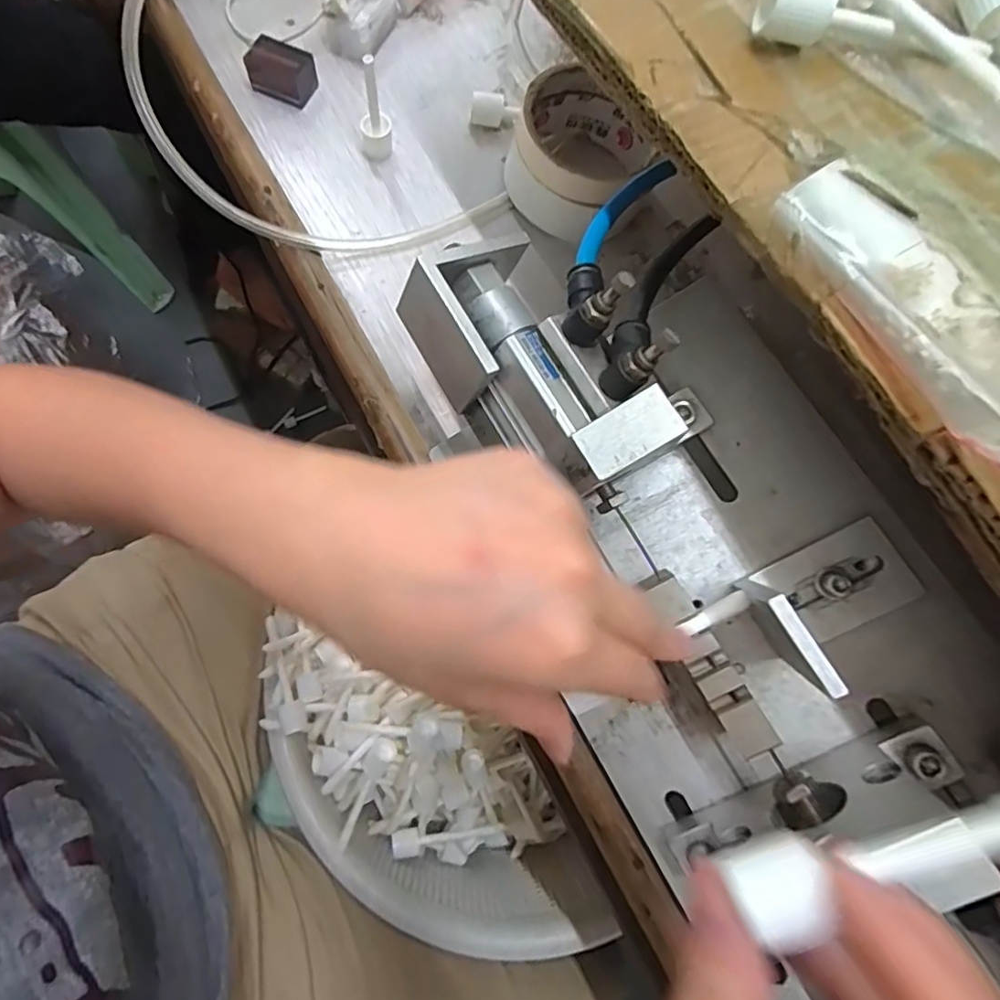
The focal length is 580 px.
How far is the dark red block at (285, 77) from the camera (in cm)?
37.8
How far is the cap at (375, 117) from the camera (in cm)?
35.0
